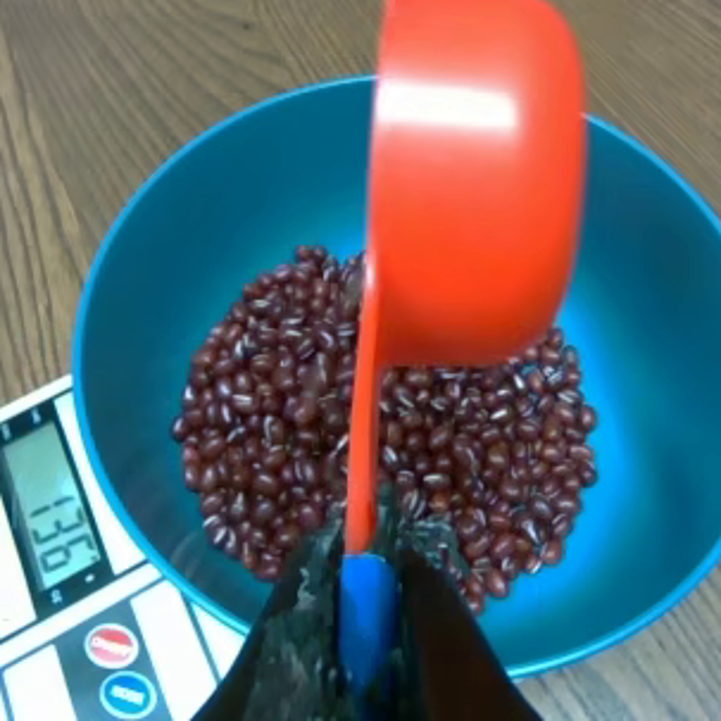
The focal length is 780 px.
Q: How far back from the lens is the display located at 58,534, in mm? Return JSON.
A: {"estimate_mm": 237}
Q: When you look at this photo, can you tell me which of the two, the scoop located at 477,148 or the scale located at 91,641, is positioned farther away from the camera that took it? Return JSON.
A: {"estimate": "scale"}
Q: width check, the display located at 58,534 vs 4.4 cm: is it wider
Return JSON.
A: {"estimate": false}
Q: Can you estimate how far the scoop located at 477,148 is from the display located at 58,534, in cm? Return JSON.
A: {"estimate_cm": 20.0}
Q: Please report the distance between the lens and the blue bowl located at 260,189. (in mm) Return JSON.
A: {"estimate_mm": 241}
